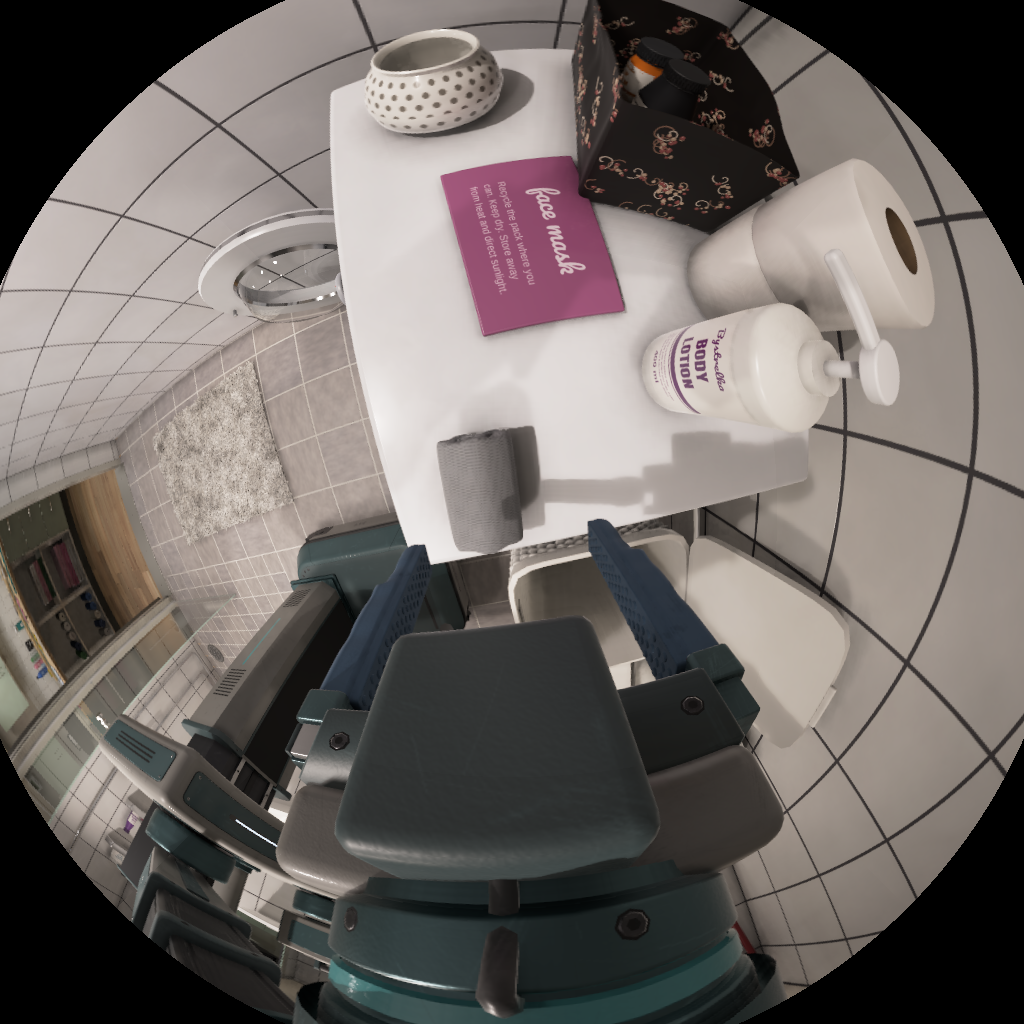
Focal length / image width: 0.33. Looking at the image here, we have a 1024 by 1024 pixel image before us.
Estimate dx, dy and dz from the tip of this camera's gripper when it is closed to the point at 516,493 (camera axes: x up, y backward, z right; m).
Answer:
(0.031, -0.084, 0.005)

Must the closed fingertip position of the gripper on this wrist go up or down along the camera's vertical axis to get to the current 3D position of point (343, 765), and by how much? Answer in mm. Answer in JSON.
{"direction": "down", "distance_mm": 29}

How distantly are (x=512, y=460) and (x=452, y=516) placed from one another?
61mm

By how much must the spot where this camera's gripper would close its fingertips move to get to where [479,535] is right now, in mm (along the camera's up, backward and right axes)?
(1, -76, -22)

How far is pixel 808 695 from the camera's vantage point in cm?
31.9

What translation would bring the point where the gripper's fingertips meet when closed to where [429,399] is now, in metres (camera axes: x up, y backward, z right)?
(0.110, -0.094, -0.066)

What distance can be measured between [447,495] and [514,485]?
5.0cm

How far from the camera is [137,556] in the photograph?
1215 mm

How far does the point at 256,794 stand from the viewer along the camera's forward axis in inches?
14.78

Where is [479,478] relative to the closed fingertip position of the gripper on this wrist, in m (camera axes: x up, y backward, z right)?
(0.041, -0.061, -0.020)

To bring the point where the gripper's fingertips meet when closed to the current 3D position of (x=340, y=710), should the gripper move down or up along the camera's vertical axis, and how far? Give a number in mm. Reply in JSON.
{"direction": "down", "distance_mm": 25}

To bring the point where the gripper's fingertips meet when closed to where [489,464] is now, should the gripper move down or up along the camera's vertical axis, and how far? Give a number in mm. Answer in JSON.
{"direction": "up", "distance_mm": 50}

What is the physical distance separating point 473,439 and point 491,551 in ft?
0.27

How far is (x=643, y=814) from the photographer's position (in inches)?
0.75

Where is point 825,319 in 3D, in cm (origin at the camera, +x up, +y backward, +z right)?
(12.5, -12.5, 20.4)

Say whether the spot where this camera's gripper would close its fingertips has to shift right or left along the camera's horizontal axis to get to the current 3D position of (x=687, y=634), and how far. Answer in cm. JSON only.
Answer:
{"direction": "right", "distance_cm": 4.9}

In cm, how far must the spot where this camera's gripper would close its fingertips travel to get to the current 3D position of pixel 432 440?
14.6

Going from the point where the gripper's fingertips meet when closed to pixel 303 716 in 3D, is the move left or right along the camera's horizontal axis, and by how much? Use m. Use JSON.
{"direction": "left", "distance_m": 0.050}

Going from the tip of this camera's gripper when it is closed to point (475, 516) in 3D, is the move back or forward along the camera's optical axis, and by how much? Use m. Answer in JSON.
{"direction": "forward", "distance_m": 0.071}

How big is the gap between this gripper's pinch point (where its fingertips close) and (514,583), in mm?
478
